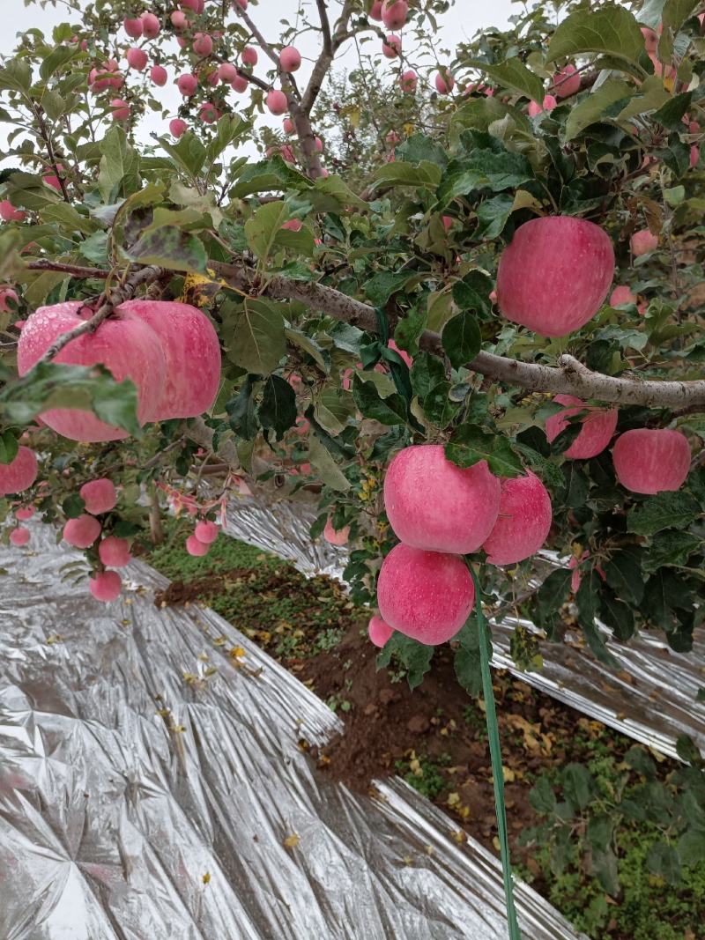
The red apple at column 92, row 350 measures 3 inches across.
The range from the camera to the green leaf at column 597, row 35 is 18 inches.
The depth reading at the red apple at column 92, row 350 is 15 inches.
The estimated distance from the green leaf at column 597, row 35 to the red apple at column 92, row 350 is 15 inches.
